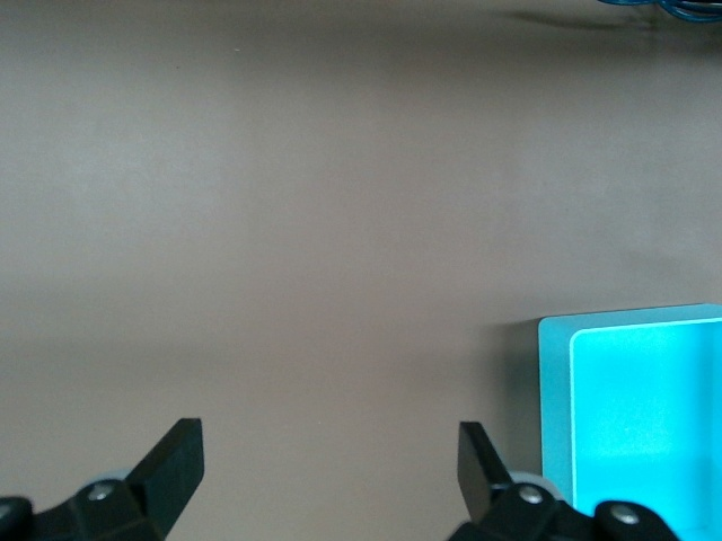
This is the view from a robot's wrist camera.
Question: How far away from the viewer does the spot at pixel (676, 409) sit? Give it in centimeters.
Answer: Roughly 55.3 cm.

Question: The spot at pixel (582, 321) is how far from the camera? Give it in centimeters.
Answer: Estimated at 48.0 cm.

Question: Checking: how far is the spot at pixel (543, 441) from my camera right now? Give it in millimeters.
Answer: 550 mm, roughly.

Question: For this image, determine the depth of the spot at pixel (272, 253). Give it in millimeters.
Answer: Estimated at 516 mm.

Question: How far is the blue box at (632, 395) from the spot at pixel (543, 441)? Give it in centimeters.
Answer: ~12.8 cm

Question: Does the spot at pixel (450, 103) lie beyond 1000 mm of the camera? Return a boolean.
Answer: false

